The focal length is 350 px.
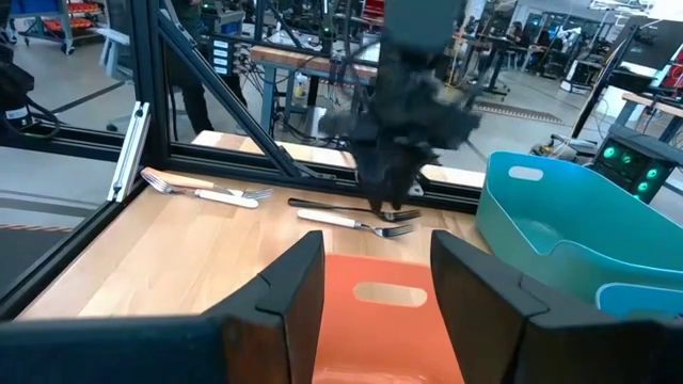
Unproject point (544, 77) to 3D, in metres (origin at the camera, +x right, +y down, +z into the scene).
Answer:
(3.071, -1.668, 5.159)

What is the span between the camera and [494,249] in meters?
0.49

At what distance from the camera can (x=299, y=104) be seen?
305.3 cm

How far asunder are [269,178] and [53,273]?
0.29m

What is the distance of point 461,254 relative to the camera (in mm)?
86

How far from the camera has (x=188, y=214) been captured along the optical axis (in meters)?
0.46

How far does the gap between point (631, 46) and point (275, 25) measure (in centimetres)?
333.1

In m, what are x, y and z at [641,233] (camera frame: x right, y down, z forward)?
(0.398, 0.058, 0.453)

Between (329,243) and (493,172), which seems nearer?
(329,243)

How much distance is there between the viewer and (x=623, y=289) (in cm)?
28.6

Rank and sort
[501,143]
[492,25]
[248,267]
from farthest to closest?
1. [492,25]
2. [501,143]
3. [248,267]

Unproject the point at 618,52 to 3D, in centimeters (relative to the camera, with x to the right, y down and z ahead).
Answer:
(257.9, -125.7, 318.3)

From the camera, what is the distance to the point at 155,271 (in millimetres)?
369

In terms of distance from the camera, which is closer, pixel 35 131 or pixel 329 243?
pixel 329 243

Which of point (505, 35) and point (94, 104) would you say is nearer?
point (94, 104)

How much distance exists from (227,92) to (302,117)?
2524mm

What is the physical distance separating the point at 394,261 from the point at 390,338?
0.247 ft

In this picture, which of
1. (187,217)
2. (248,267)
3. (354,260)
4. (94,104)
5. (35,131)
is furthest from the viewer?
(94,104)

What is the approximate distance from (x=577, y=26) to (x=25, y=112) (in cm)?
605.9

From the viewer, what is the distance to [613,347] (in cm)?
4.2

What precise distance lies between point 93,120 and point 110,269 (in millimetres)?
2689

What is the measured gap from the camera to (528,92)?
519.6cm

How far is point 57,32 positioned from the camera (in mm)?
3690
